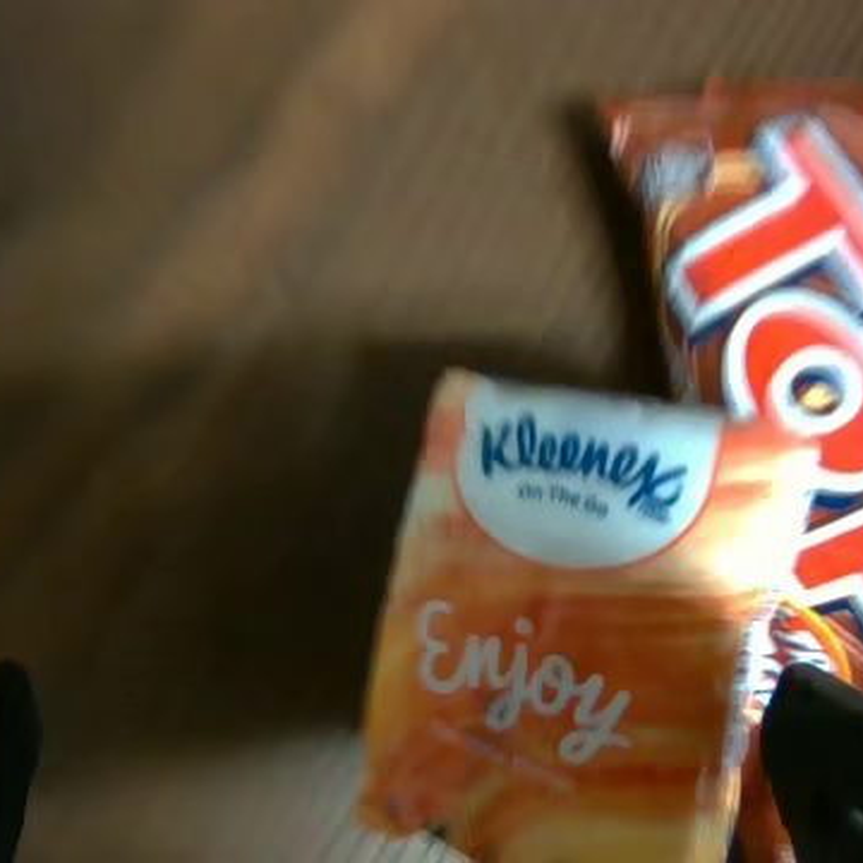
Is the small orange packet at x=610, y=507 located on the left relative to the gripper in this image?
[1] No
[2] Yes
1
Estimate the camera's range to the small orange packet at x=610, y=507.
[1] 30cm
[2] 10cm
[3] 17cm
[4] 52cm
2
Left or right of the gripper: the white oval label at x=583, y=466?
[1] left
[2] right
2
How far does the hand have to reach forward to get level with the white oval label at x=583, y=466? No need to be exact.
2cm
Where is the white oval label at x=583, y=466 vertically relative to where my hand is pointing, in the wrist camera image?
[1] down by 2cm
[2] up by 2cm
2
